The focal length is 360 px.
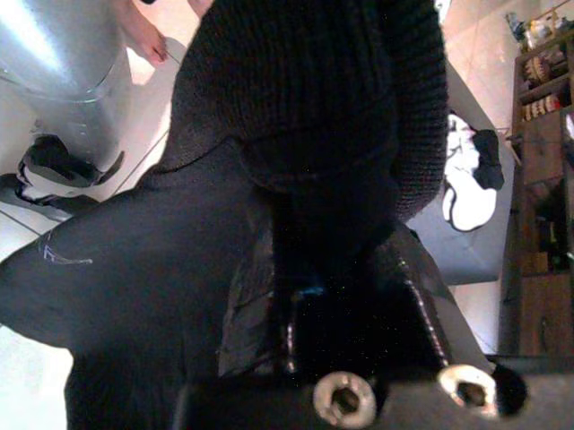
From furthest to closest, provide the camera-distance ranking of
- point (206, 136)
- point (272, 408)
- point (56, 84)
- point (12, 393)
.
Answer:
point (12, 393) > point (56, 84) > point (206, 136) > point (272, 408)

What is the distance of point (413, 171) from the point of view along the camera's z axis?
70 mm

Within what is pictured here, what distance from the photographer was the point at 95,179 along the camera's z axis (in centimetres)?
41.0

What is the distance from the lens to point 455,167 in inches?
36.58

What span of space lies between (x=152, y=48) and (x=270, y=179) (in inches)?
30.84

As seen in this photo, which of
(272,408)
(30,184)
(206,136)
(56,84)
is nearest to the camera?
(272,408)

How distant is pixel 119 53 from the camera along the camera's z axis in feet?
0.876

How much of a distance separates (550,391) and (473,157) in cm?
101.3

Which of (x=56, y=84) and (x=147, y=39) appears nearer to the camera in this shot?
(x=56, y=84)

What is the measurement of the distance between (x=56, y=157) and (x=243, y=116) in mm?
380

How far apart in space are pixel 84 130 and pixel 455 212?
34.71 inches

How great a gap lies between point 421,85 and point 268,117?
0.090 feet

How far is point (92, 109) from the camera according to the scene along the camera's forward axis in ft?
0.934

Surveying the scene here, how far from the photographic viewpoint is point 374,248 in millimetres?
64

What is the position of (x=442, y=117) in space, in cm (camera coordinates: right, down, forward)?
(2.9, -1.7, 6.6)

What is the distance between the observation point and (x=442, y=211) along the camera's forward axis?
94.6cm

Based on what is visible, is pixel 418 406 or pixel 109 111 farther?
pixel 109 111

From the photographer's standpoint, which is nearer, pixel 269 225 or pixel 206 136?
pixel 269 225

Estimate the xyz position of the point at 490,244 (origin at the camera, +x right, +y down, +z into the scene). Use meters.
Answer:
(0.548, 0.092, 0.955)

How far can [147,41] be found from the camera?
2.329ft

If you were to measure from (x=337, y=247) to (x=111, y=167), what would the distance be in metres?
0.471

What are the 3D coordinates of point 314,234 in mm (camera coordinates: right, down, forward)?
(5, 4, 65)

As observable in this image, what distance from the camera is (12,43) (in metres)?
0.214
